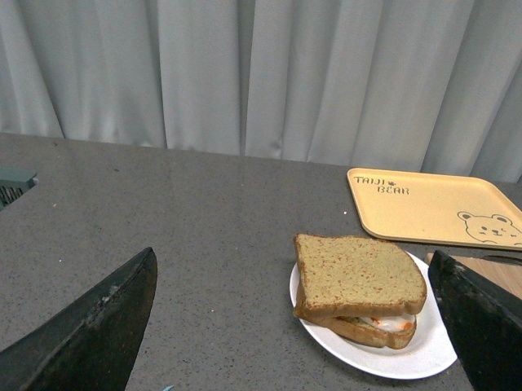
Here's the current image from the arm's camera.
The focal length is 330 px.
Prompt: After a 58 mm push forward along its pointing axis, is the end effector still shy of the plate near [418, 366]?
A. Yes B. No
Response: A

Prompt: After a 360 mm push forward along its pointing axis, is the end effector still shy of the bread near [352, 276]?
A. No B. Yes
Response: A

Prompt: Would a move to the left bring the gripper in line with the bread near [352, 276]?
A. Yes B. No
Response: B

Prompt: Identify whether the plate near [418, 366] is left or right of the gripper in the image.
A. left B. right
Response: B

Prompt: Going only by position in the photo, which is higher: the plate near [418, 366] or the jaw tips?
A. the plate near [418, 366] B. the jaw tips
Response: B

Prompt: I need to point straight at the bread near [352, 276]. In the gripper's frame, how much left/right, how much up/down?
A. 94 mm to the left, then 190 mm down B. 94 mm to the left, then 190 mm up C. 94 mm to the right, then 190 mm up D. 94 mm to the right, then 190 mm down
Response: D

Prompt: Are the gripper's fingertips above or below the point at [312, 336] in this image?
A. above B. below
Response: A

